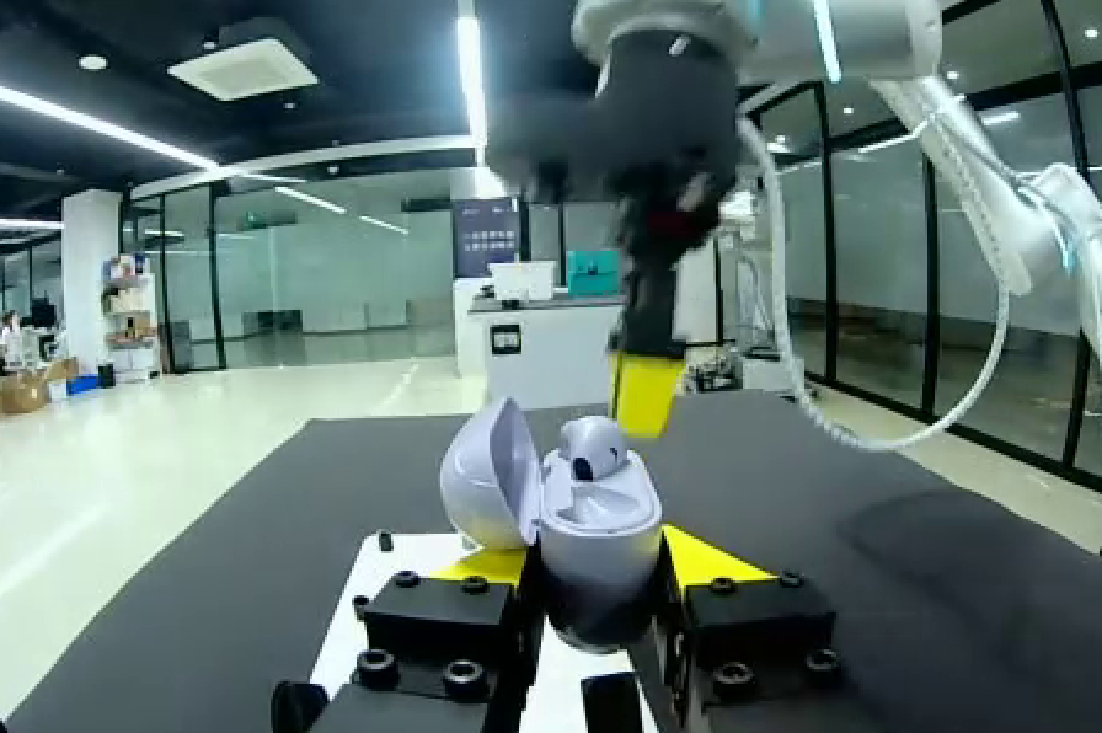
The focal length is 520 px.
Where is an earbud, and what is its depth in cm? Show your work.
Location: (594, 441)
Edges: (559, 448), (628, 448)
Span in the image = 628 - 559 = 69 px
Physical span ≈ 1.5 cm
Distance = focal length * physical span / span in the image = 520 * 1.5 / 69 = 11.3 cm
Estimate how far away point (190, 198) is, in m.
3.85
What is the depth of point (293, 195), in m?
4.14
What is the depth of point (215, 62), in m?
2.02
